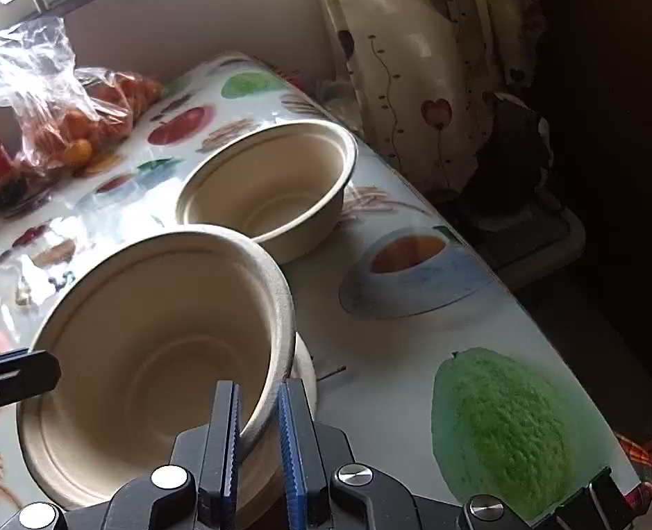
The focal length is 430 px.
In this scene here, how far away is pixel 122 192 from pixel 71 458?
330 mm

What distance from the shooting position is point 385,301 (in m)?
0.242

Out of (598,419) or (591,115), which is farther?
(591,115)

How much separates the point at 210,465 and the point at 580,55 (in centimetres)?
92.0

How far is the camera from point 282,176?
12.52 inches

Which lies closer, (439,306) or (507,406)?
(507,406)

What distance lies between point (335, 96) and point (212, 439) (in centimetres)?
76.4

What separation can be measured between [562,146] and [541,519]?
0.887 m

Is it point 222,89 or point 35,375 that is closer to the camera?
point 35,375

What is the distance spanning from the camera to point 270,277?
15.4 cm

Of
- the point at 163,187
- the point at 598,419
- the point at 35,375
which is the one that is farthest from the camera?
the point at 163,187

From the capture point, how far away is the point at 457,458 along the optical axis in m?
0.172

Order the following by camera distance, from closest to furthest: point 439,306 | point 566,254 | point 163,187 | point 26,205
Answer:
point 439,306, point 163,187, point 26,205, point 566,254

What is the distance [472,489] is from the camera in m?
0.162

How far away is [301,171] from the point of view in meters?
0.311

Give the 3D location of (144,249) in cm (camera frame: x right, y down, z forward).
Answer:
(-8.3, -0.7, 18.4)

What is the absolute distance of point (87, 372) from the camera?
0.174m

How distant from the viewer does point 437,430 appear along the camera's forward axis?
18.3 cm

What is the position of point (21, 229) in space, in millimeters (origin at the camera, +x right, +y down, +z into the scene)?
(-352, -46, 409)

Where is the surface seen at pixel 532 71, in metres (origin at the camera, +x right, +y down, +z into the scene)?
(0.465, -0.415, 0.787)

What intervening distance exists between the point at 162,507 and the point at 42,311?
310 mm

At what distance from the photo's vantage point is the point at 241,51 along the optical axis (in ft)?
2.319

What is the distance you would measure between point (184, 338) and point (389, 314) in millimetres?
110
